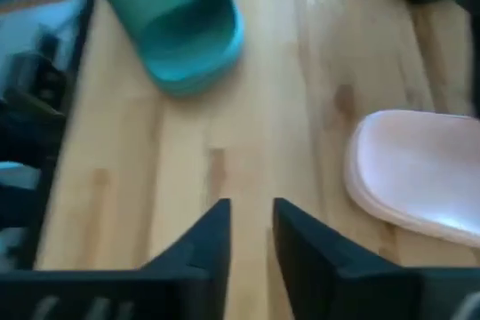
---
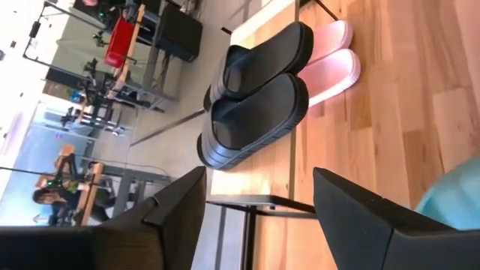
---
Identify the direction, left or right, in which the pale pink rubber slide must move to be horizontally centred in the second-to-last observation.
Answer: left
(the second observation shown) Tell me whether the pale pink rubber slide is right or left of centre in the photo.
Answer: right
